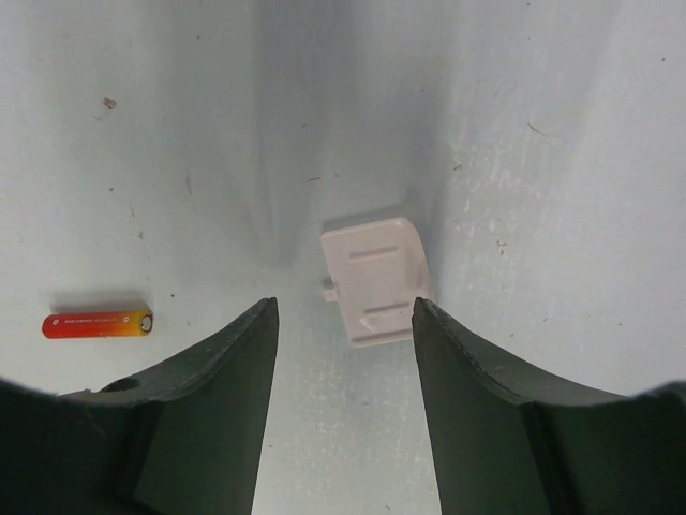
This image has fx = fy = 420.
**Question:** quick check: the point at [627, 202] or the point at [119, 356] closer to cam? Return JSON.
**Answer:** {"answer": "point at [627, 202]"}

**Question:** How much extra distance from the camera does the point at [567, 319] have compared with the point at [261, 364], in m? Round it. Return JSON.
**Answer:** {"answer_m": 0.04}

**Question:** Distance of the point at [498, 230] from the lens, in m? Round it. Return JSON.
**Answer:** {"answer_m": 0.15}

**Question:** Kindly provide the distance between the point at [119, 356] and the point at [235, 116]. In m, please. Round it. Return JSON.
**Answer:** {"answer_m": 0.12}

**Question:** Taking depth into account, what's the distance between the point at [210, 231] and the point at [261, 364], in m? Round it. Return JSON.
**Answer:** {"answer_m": 0.06}

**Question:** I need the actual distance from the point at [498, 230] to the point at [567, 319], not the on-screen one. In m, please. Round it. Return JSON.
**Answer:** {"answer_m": 0.05}

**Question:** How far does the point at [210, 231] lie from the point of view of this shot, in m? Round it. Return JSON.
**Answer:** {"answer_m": 0.16}

